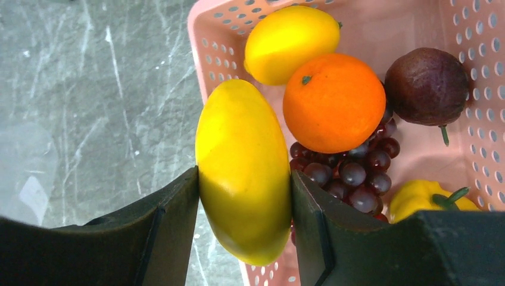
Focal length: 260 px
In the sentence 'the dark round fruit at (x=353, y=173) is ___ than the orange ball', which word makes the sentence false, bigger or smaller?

Bigger.

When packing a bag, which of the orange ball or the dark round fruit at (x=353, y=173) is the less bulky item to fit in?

The dark round fruit.

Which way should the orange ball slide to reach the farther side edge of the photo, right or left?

Left.

